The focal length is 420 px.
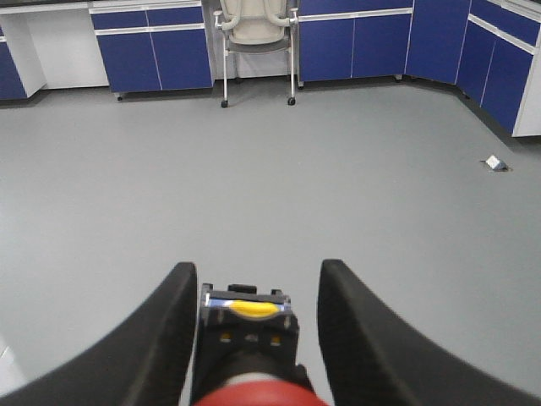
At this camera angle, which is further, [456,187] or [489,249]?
[456,187]

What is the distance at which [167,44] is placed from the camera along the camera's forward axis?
3.013 meters

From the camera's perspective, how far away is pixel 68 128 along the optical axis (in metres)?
2.876

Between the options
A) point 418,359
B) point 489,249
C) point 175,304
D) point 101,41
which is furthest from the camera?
point 101,41

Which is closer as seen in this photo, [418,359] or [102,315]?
[418,359]

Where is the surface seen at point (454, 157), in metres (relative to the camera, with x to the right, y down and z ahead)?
(1.018, -0.143, 2.202)

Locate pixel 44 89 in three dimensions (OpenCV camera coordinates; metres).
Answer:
(-1.819, -0.811, 3.569)

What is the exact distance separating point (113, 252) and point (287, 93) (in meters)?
1.915

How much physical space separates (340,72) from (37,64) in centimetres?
238.5

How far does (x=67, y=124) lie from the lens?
2939 mm

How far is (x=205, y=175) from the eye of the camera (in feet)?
7.245

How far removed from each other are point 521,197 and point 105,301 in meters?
1.795

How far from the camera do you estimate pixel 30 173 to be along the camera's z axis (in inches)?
93.12

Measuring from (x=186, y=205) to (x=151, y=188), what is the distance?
0.863ft

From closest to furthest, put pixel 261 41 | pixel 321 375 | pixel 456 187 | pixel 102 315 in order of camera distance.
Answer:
pixel 321 375
pixel 102 315
pixel 456 187
pixel 261 41

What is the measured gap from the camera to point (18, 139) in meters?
2.782

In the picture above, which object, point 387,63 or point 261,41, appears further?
point 387,63

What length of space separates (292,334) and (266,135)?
2.469m

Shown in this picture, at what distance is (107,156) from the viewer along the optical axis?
248.4 cm

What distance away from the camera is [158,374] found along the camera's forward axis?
79 millimetres

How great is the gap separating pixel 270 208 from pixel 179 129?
109.4 centimetres

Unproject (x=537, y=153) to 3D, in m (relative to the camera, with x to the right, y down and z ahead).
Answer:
(1.435, -0.164, 2.182)

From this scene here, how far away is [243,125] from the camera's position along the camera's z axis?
2714 mm
